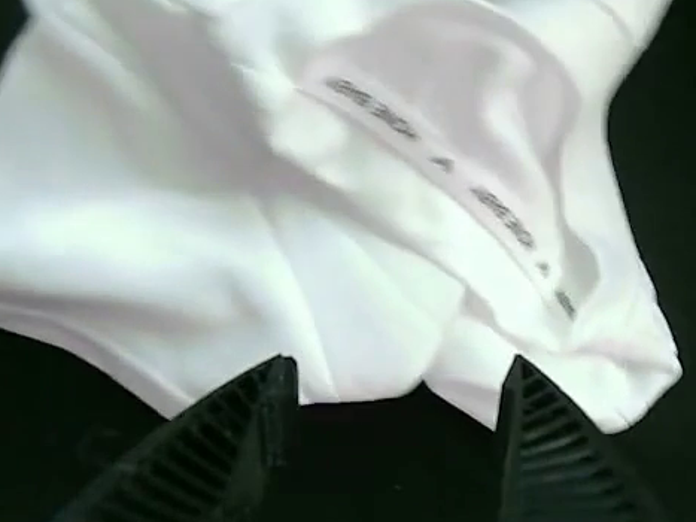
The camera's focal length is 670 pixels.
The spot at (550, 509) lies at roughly 4 in from the camera.
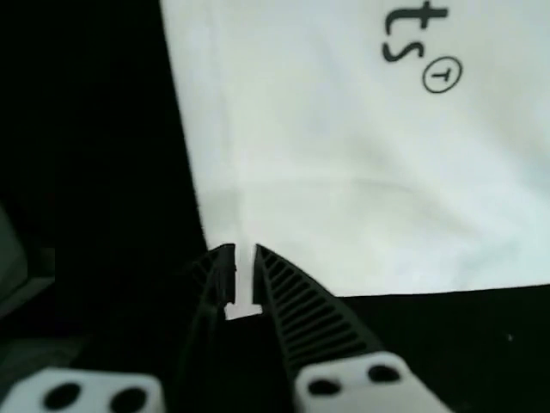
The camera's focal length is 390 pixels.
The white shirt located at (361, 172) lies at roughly 5 in from the camera.
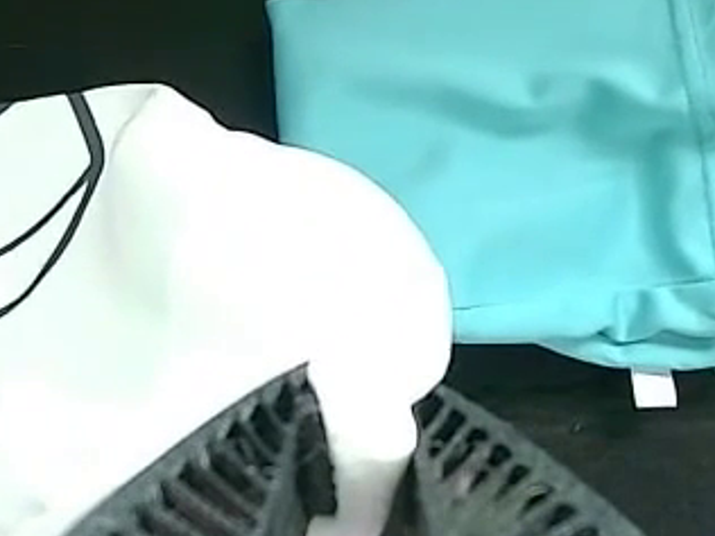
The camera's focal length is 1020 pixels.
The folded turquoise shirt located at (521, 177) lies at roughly 14 in from the camera.
